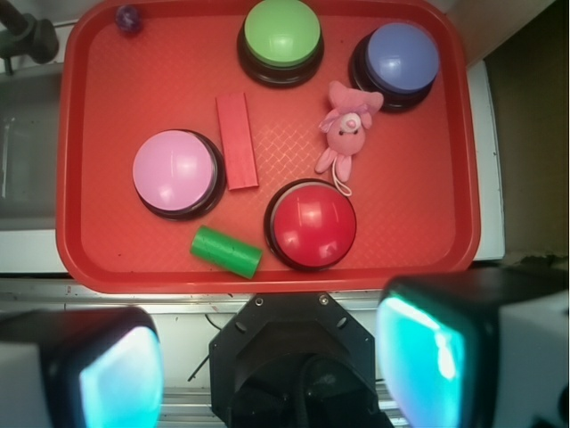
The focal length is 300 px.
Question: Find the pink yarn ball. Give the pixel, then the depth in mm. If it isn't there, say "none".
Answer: none

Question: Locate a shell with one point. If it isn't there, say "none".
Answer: none

